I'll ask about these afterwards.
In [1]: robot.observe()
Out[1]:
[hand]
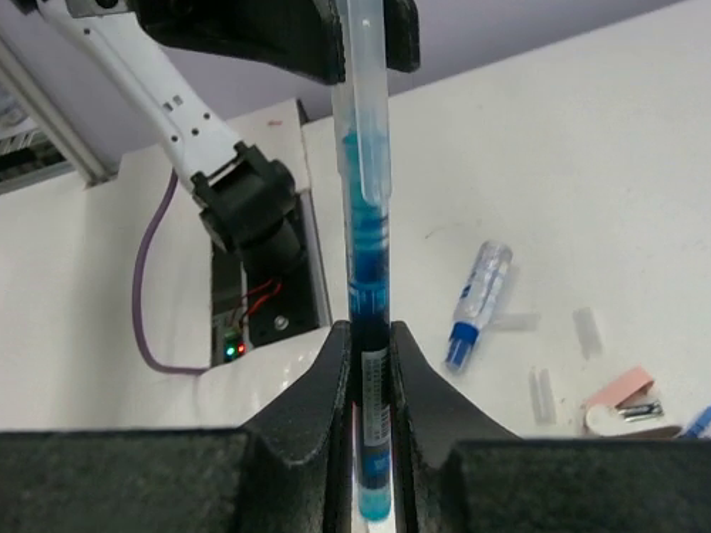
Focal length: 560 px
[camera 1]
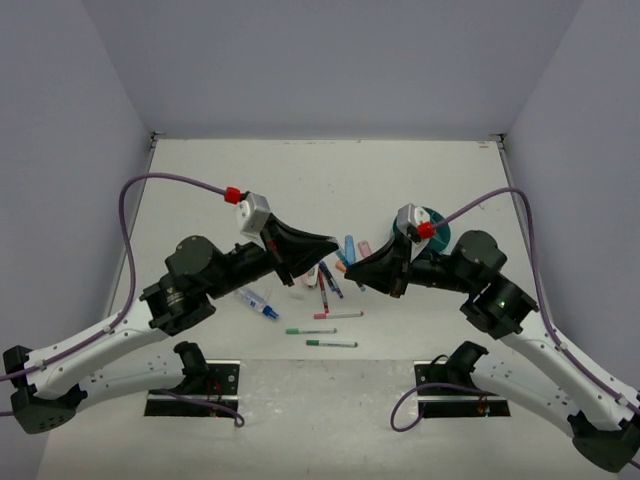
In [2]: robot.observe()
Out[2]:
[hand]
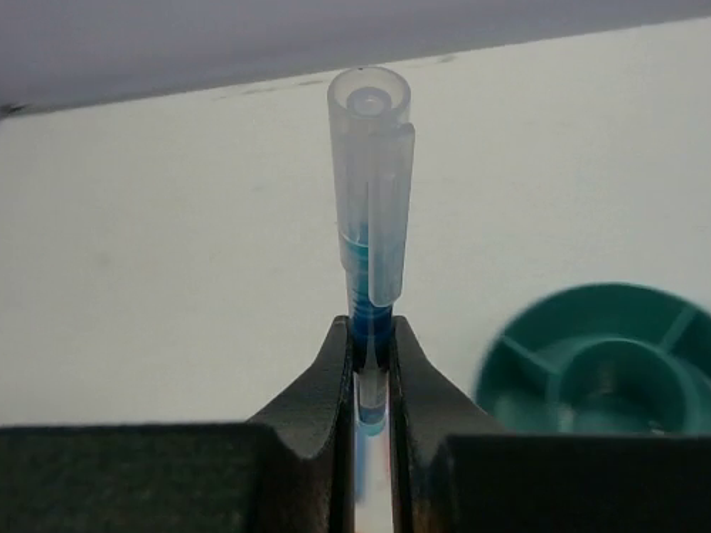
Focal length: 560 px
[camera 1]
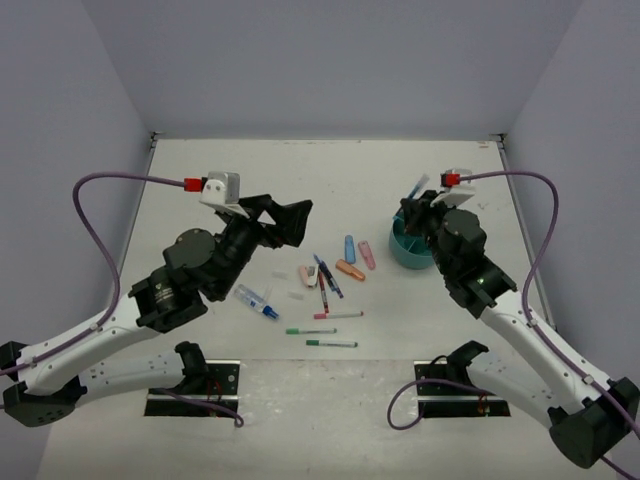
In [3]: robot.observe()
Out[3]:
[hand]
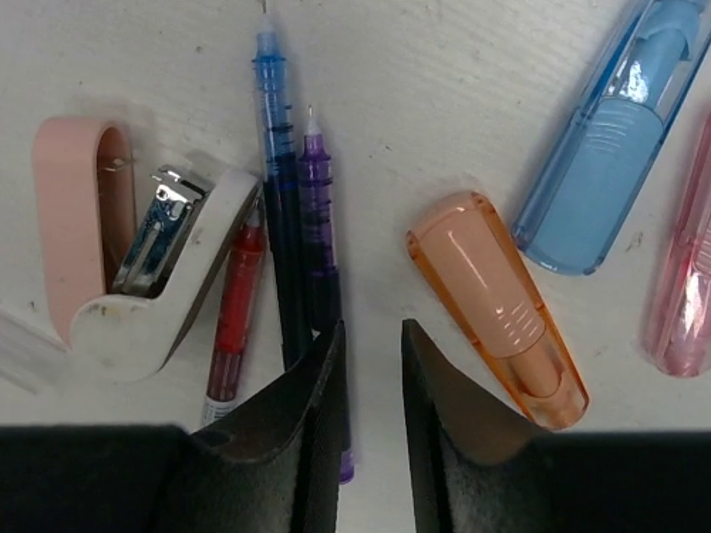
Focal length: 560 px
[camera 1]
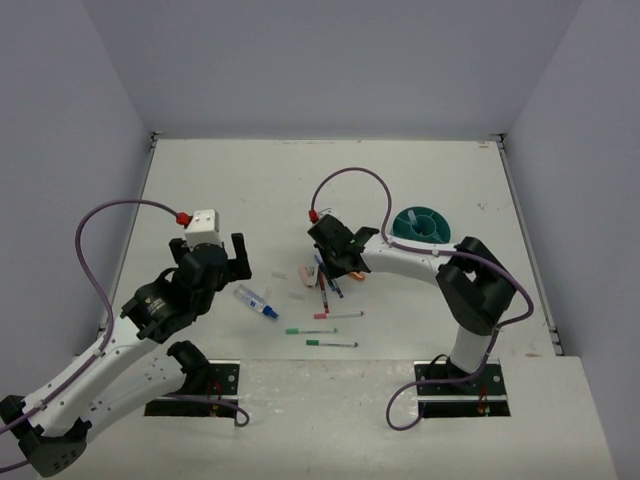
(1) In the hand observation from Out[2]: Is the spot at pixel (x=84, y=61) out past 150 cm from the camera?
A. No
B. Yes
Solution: A
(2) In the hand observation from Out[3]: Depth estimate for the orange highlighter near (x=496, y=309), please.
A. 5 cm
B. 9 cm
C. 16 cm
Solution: C
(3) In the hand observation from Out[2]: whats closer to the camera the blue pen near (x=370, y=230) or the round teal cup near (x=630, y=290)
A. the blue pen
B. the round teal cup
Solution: A
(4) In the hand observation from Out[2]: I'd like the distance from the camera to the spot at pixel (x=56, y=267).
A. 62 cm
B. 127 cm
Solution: A
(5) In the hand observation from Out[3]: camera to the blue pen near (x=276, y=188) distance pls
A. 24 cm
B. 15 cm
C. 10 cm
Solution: B
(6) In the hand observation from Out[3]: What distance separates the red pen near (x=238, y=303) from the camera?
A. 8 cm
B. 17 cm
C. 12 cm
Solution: B
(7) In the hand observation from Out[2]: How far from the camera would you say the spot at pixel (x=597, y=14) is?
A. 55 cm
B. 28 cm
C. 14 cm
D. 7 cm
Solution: A
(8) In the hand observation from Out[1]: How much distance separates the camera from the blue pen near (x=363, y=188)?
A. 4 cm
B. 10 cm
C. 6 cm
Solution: B
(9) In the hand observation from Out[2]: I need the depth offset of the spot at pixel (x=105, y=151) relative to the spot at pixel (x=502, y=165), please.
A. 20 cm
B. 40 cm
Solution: A
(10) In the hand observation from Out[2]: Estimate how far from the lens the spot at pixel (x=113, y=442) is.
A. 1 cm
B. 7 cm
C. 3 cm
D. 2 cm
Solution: C
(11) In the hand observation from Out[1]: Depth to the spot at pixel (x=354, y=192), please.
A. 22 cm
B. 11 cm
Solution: B
